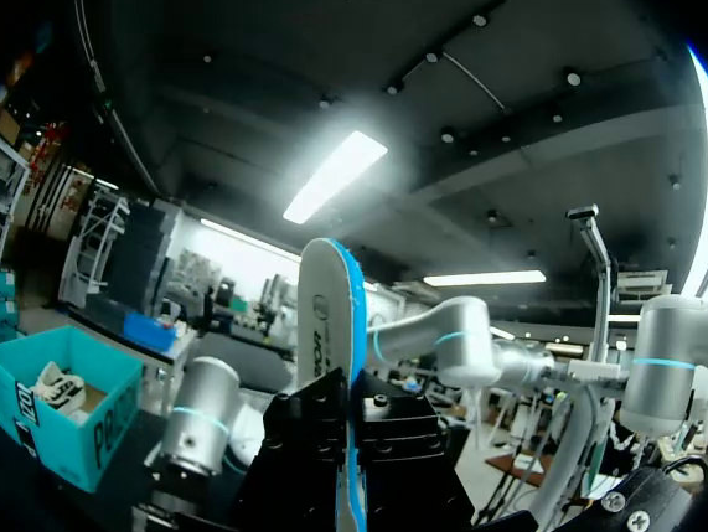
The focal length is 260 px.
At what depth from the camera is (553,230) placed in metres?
2.573

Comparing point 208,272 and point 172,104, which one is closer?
point 172,104

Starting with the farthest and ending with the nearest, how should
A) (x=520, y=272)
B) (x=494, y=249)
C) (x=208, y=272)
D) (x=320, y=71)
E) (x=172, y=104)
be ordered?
(x=208, y=272) > (x=494, y=249) > (x=520, y=272) > (x=172, y=104) > (x=320, y=71)

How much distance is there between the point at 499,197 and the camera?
8.202 ft

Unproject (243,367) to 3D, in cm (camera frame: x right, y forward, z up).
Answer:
(-72.3, 151.8, -66.0)

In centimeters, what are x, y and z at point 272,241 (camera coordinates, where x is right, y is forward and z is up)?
(-145.4, 451.2, 45.1)

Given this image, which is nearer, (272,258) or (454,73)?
(454,73)

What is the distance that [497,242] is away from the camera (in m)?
3.286

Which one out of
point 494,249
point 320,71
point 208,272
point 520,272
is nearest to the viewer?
point 320,71

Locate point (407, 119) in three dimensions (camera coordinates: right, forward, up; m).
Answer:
(0.465, 1.996, 1.275)

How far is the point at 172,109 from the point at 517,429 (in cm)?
651.9

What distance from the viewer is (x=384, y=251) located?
14.770 feet

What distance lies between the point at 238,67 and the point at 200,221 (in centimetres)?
355.3

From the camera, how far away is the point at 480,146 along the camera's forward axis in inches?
75.05

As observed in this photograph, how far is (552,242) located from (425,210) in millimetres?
1871

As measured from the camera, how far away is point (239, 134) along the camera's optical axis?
2565 millimetres

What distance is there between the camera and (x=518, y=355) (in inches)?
20.28

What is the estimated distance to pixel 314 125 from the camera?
229.9 cm

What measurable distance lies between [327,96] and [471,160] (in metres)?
1.362

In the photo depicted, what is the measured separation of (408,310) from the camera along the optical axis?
5005 mm

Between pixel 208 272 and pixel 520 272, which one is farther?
pixel 208 272

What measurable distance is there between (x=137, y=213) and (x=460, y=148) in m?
2.706

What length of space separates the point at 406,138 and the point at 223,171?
268.4cm
